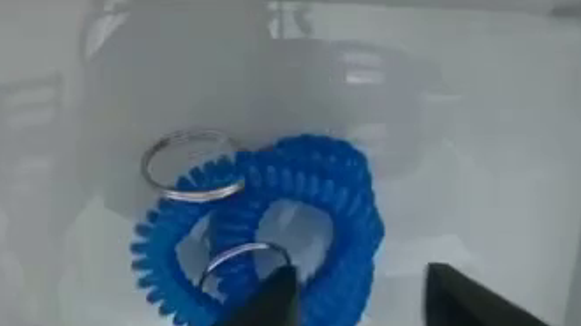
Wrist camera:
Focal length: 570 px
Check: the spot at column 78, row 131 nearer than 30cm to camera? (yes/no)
yes
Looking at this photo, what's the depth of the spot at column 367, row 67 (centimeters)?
13.9cm
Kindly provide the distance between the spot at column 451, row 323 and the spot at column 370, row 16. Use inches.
3.0in
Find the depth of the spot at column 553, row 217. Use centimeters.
15.8cm
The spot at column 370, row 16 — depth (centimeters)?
13.6cm
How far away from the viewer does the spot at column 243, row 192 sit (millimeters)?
129mm
